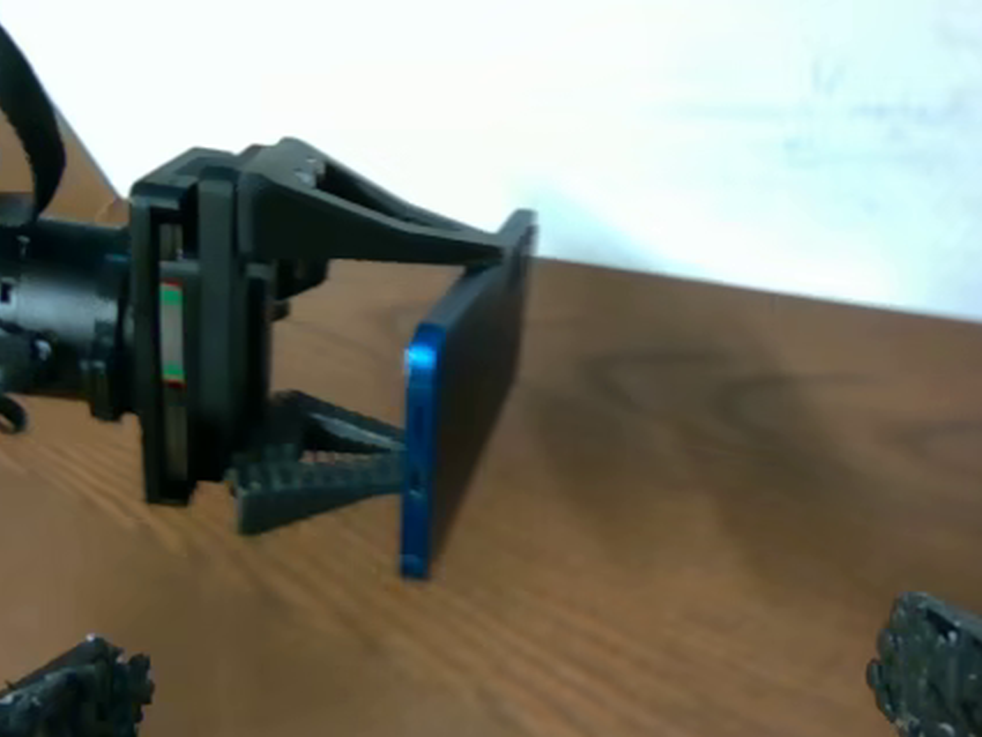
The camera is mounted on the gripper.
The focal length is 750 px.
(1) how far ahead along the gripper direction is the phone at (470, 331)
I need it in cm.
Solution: 11.6
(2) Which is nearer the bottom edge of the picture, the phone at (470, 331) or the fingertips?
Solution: the fingertips
